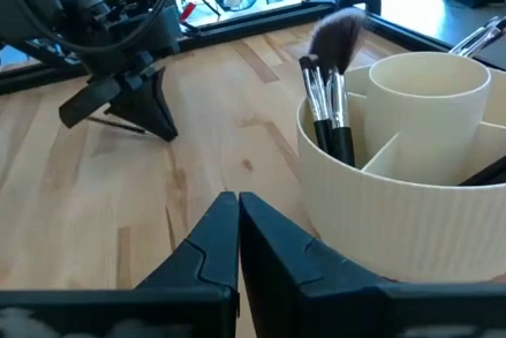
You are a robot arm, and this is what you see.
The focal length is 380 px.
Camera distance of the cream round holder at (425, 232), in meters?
Somewhere near 0.194 meters.
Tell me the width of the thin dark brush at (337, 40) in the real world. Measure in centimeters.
That'd be about 3.7 centimeters.
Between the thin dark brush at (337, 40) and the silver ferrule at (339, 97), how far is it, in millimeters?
Just about 39 millimeters.
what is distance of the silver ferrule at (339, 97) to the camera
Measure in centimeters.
Roughly 25.3 centimeters from the viewpoint.
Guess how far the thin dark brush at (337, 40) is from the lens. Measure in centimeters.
Somewhere near 25.5 centimeters.
